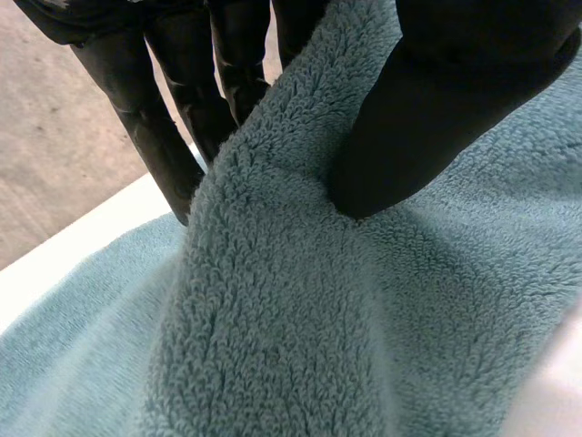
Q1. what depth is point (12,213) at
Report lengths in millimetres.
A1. 551

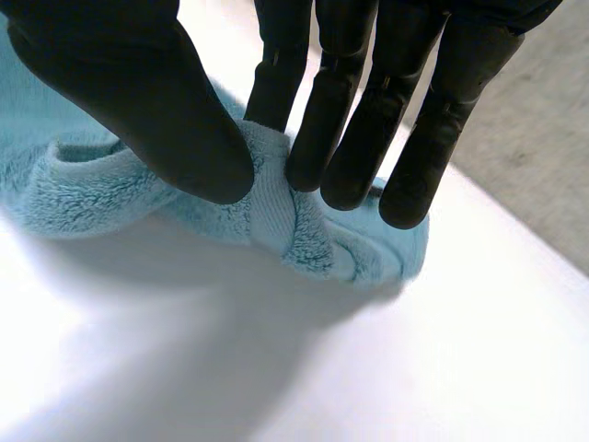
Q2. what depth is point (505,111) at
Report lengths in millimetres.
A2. 568

